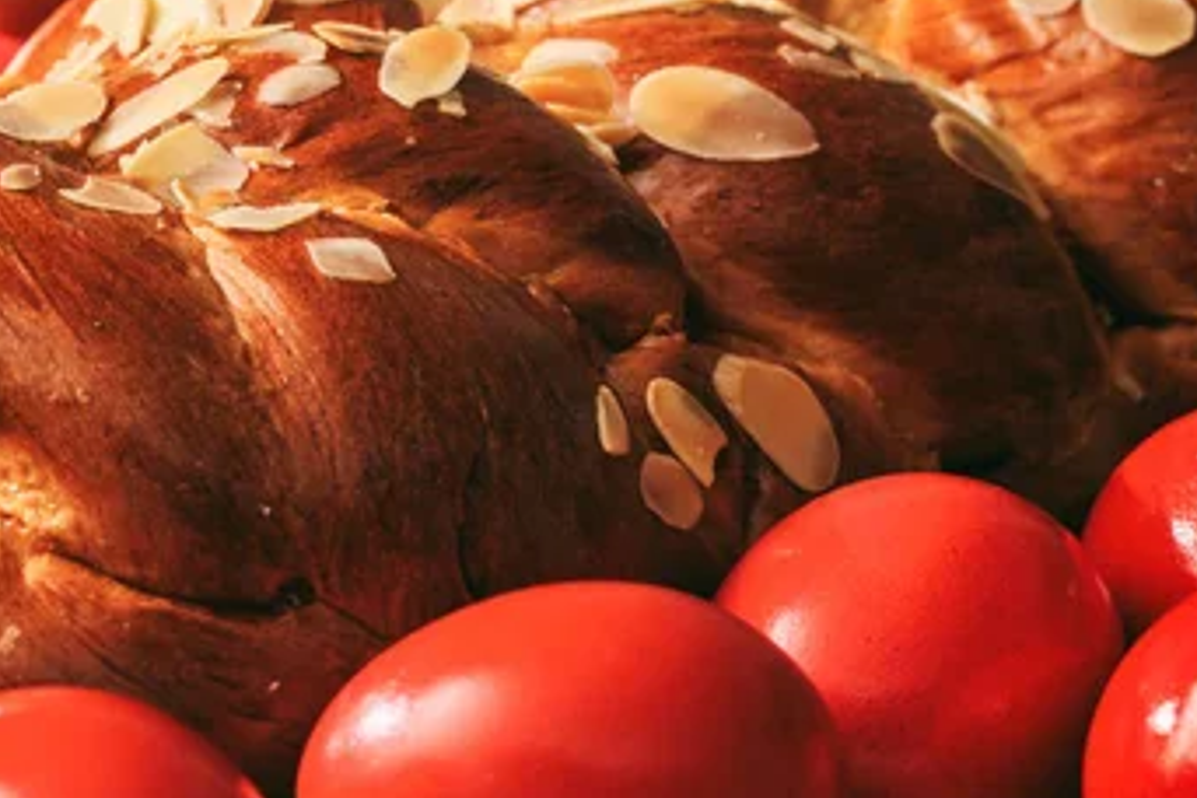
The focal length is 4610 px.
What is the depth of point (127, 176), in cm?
53.1
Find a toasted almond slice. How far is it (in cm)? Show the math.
Pixel: (719, 117)
Endpoints: (631, 96), (817, 141)
Apparent size = sqrt((817 - 631)^2 + (141 - 96)^2) = 191 px
Actual size ≈ 2.3 cm
Distance from the camera = focal length * actual size / apparent size = 4610 * 2.3 / 191 = 55.5 cm
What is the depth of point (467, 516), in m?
0.513
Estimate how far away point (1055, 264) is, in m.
0.570
